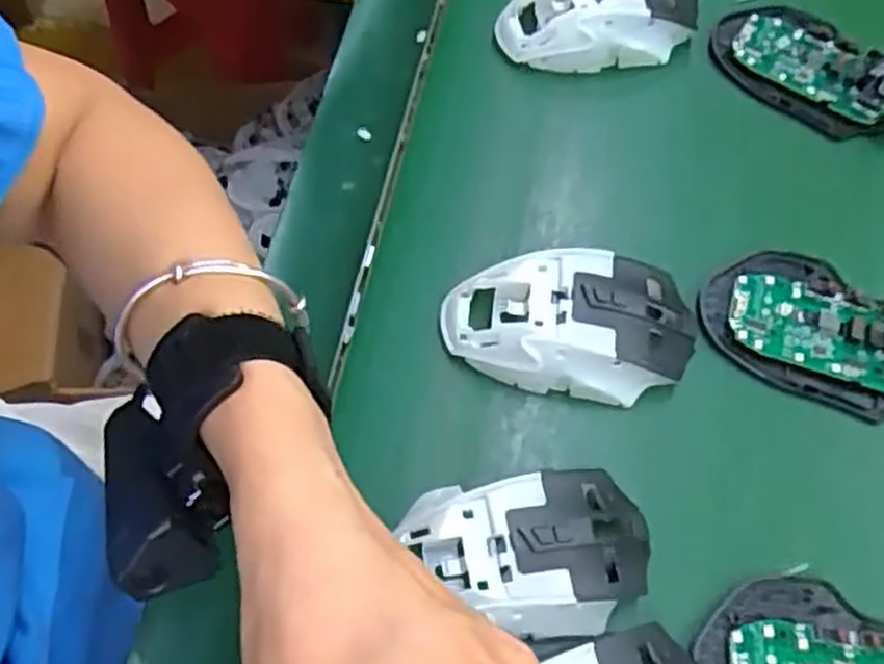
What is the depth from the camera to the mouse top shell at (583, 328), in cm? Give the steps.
Opposite edges: (442, 302), (695, 342)
Real span across the line of sight ≈ 12.1 cm
Apparent span = sqrt((695 - 442)^2 + (342 - 302)^2) = 256 px
Focal length ≈ 820 px
Distance from the camera = focal length * real span / apparent span = 820 * 12.1 / 256 = 38.8 cm
